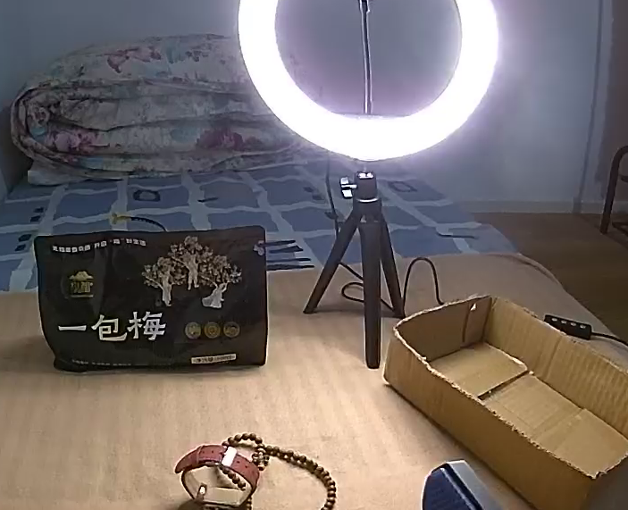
the surface at (x=38, y=213) camera range (inches): 40.0
the surface at (x=499, y=123) camera range (inches): 79.3
the surface at (x=598, y=167) camera range (inches): 87.0
the surface at (x=188, y=309) camera range (inches): 21.2
